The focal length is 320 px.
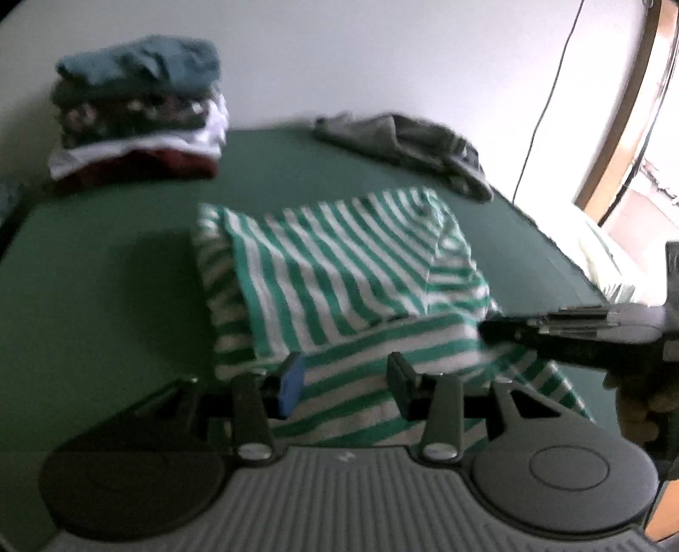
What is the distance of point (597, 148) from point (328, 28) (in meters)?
1.255

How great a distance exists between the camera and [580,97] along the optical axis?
762 mm

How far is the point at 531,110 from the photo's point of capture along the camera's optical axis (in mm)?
744

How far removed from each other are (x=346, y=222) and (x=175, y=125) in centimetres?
25.0

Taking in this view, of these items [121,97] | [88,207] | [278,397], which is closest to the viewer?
[278,397]

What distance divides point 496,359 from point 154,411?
222mm

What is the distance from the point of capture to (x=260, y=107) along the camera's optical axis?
1.749ft

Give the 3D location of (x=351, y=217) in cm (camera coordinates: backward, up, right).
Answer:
(-31.3, 6.8, 0.3)

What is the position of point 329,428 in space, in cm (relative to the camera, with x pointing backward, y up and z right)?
(-16.6, -8.0, -1.1)

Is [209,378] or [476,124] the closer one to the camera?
[209,378]

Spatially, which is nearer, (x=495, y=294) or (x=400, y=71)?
(x=495, y=294)

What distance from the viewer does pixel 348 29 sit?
1.542 feet

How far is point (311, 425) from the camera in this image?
166 millimetres

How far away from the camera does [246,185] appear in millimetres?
383

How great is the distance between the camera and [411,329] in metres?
0.197

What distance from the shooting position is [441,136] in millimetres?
512

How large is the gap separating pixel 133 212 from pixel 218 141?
0.149 meters
